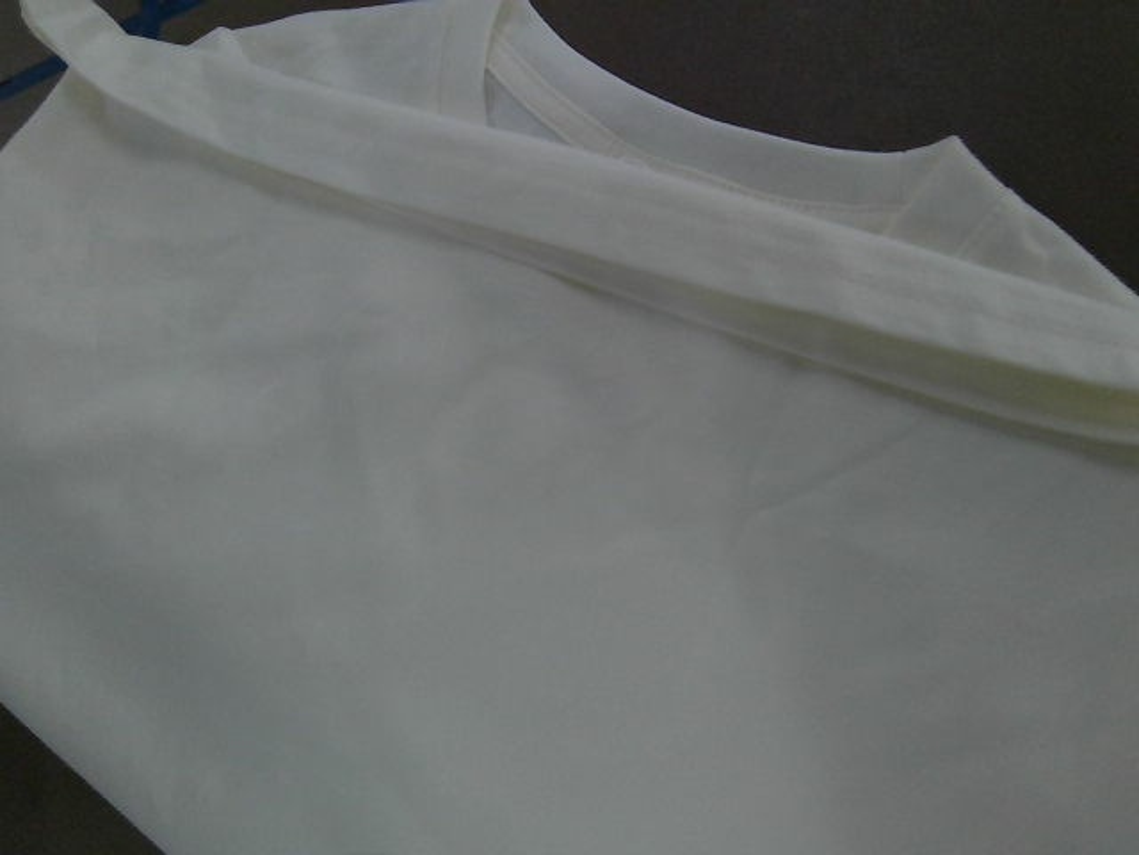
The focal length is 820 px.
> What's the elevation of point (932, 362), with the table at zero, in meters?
0.000 m
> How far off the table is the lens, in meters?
0.250 m
